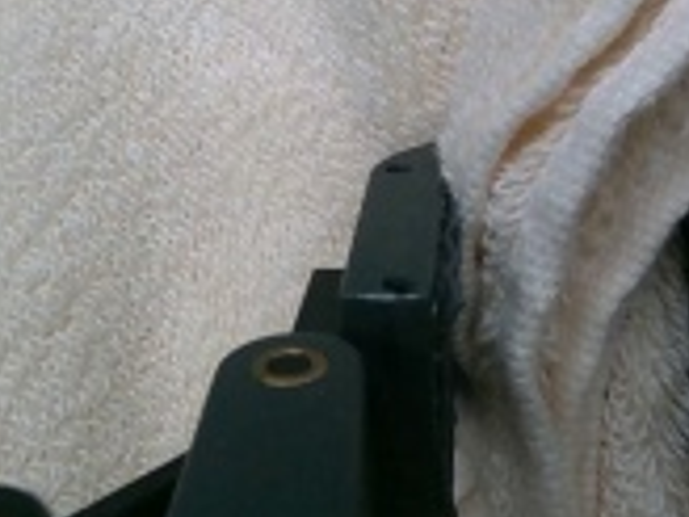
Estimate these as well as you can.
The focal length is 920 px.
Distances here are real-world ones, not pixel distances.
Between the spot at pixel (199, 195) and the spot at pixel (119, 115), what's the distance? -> 1.6 cm
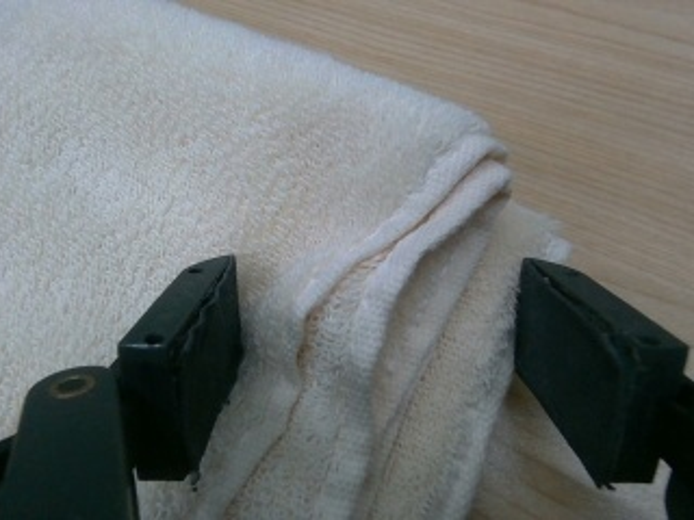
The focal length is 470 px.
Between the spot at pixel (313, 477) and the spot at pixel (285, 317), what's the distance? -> 2.7 cm
